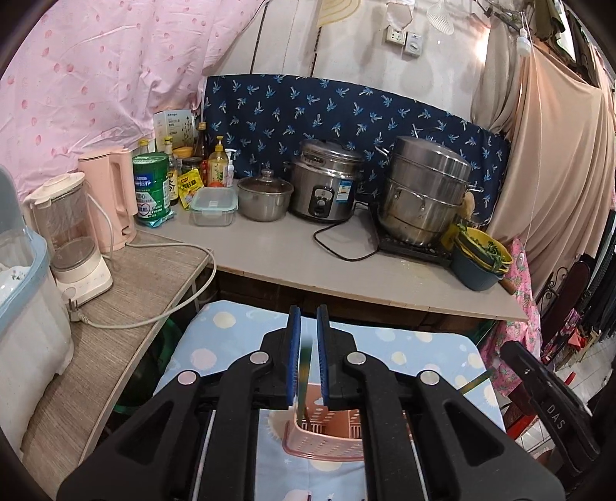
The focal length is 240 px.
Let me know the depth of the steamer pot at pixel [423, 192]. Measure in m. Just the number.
0.623

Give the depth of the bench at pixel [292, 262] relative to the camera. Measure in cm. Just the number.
60.6

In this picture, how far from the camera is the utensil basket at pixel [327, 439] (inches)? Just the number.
7.2

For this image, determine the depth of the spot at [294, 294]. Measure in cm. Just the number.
62.1

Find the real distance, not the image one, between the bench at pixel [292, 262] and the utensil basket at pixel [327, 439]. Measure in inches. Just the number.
17.9

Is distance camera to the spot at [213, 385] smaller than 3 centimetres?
No

